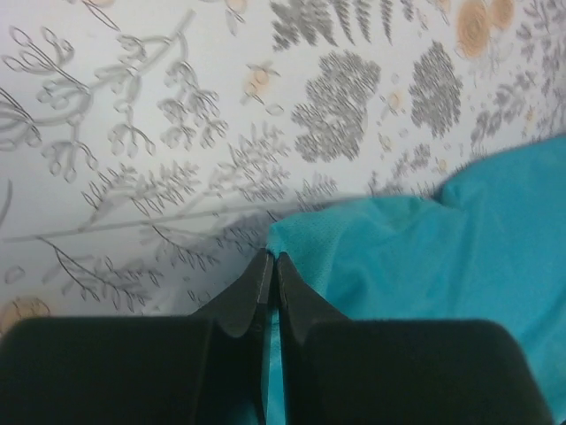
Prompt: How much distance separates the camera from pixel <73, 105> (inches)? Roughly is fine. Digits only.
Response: 5

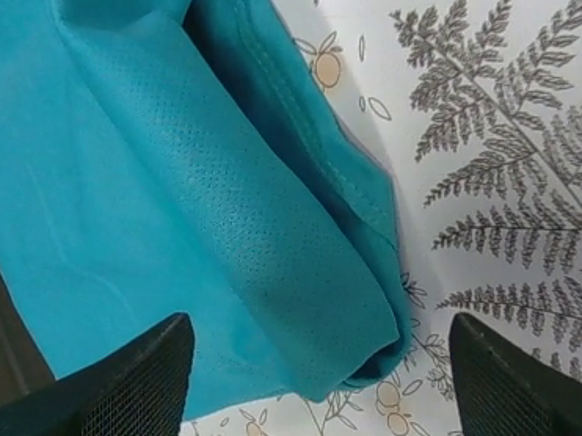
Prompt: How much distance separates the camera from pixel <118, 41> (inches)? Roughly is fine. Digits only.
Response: 6

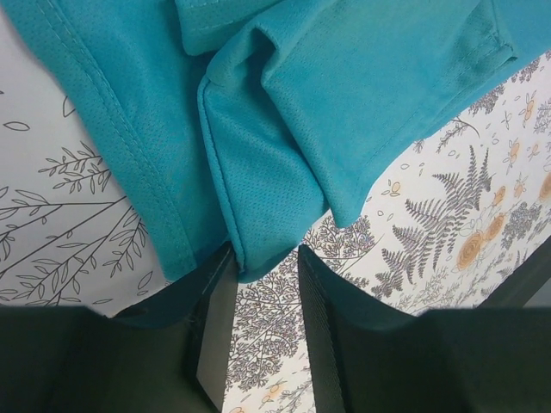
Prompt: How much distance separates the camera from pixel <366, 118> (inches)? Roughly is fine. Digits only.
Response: 6

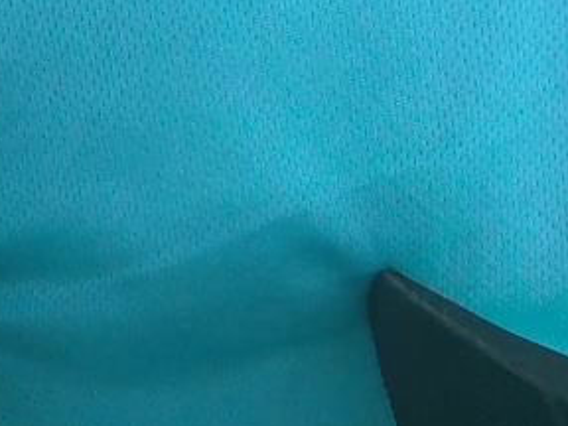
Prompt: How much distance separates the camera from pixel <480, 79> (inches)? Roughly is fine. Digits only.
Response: 6

